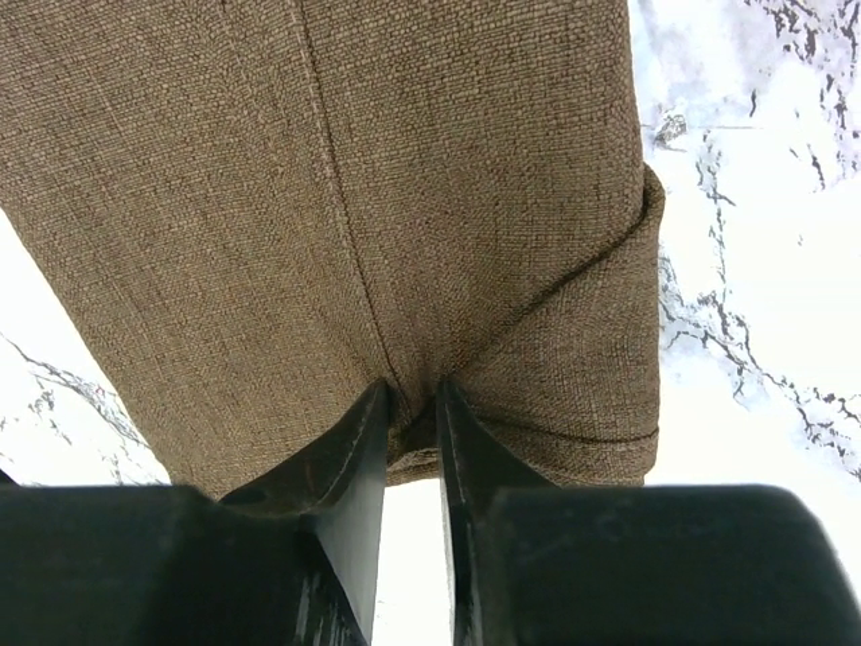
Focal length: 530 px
What left-right shift would put the TCP in line with the cloth at pixel <279, 205>? Answer: Left 32 mm
Report the distance the cloth at pixel <279, 205> lies ahead of the fingertips along the gripper's heading. Answer: Approximately 25 mm
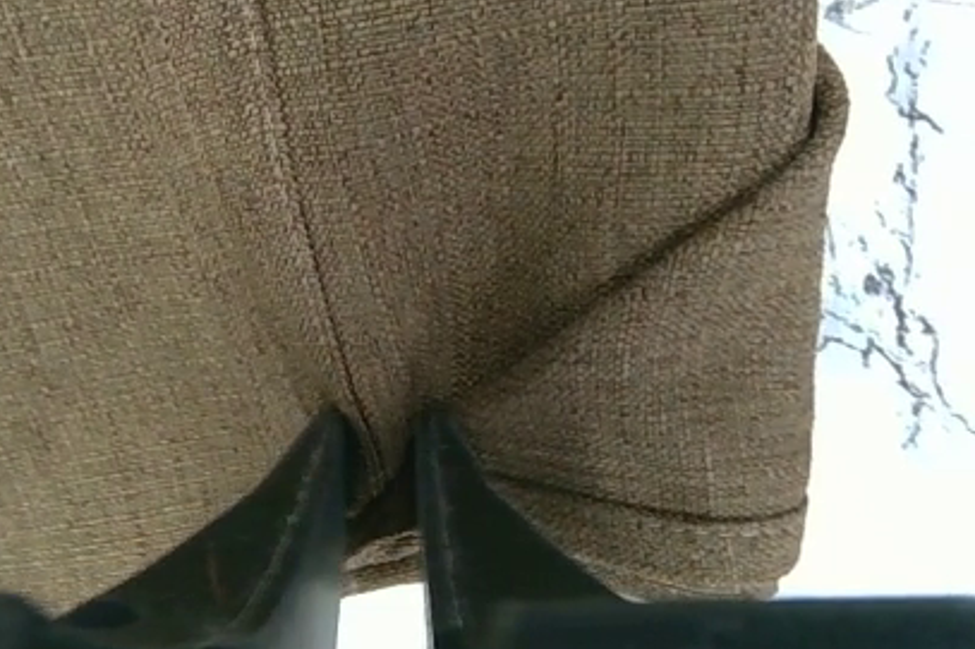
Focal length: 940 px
What left-right shift would put the TCP in line with the cloth at pixel <140, 96>? Answer: Left 29 mm
Report the distance the cloth at pixel <140, 96> lies ahead of the fingertips along the gripper's heading. Answer: Approximately 17 mm
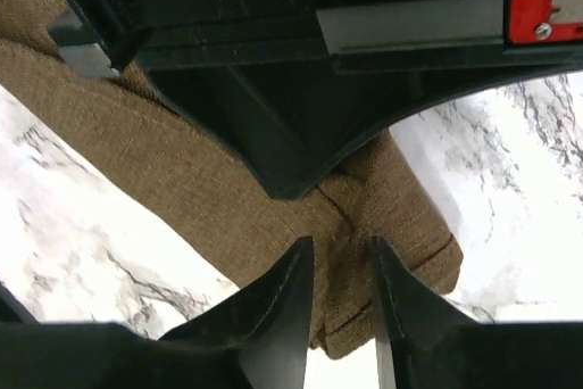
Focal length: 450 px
What left-right shift would put the TCP in line with the cloth at pixel <150, 152>? Answer: Left 70 mm
Report the distance the cloth at pixel <150, 152> lies ahead of the fingertips along the gripper's heading. Answer: Approximately 34 mm
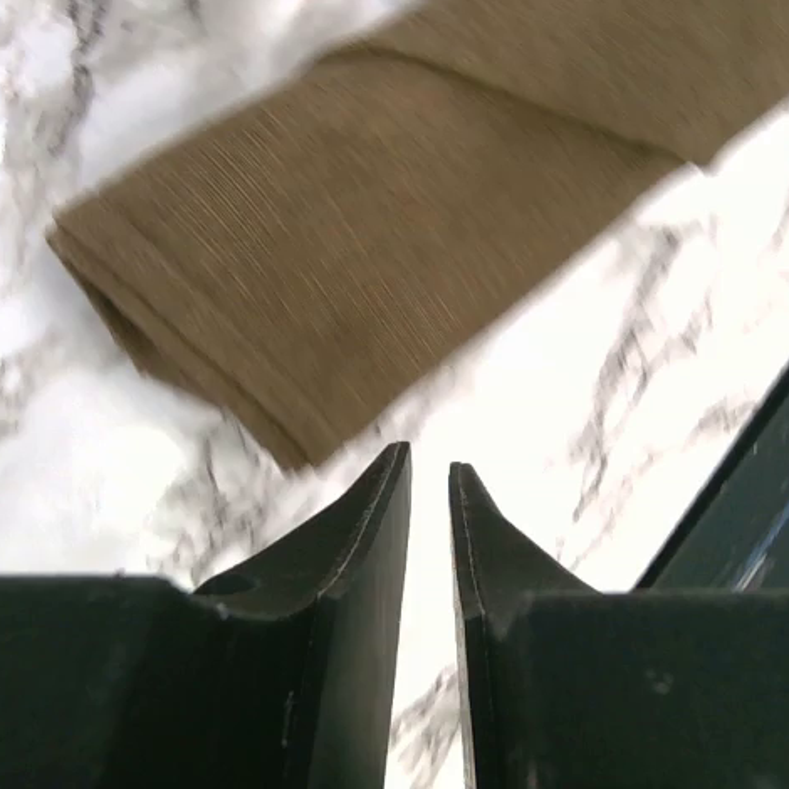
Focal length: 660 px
What left-right shift would put the TCP in line with the cloth at pixel <316, 247>? Answer: Left 27 mm
Report the distance the cloth at pixel <316, 247> lies ahead of the fingertips along the gripper's heading. Answer: Approximately 49 mm
